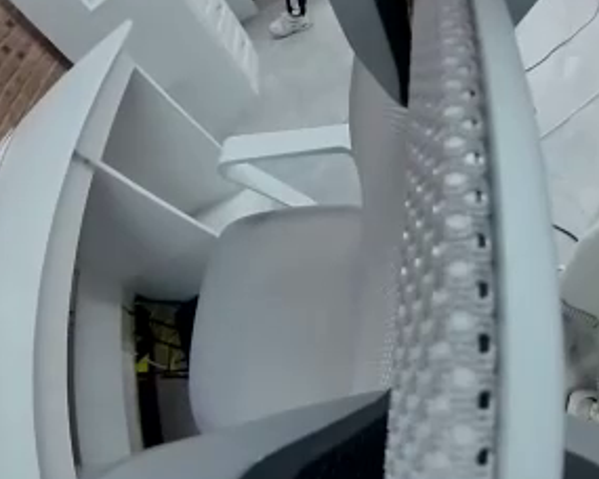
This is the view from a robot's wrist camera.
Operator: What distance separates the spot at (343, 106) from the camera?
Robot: 49.5 inches
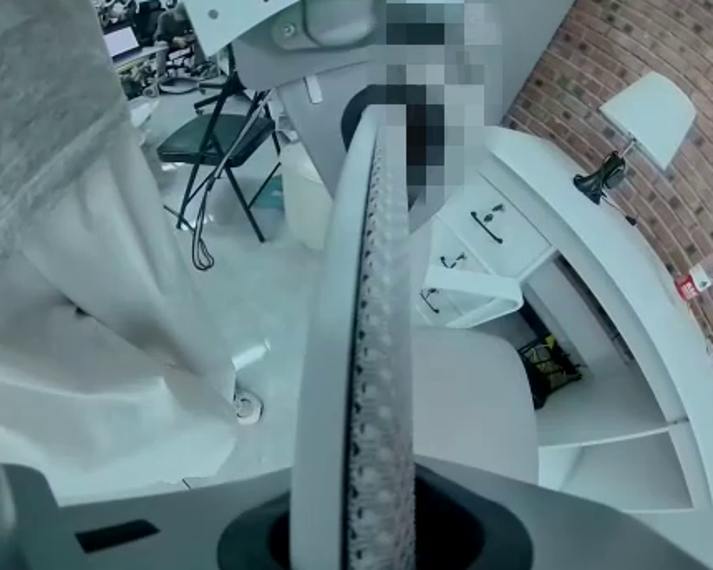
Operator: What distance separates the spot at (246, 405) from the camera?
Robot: 28.1 inches
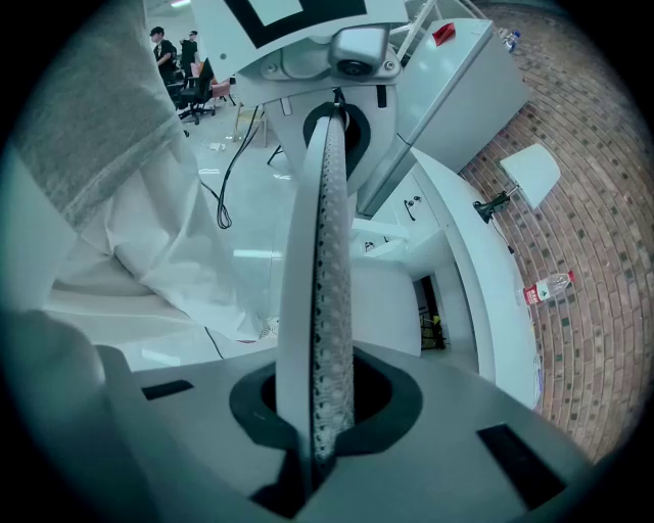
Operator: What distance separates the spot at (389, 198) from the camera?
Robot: 28.3 inches
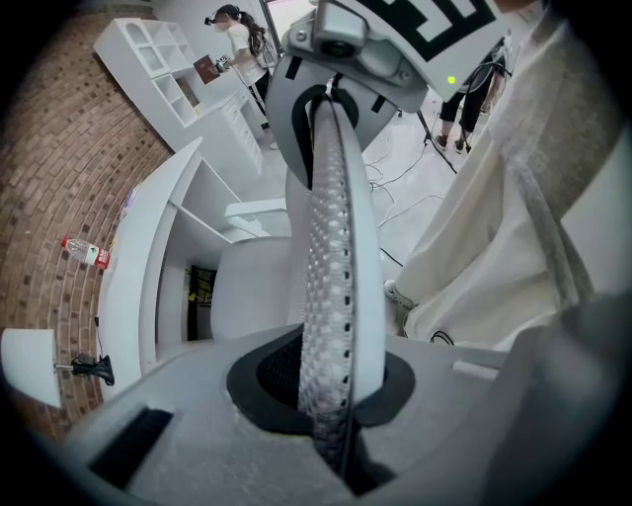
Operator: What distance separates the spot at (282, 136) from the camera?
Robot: 4.0 inches
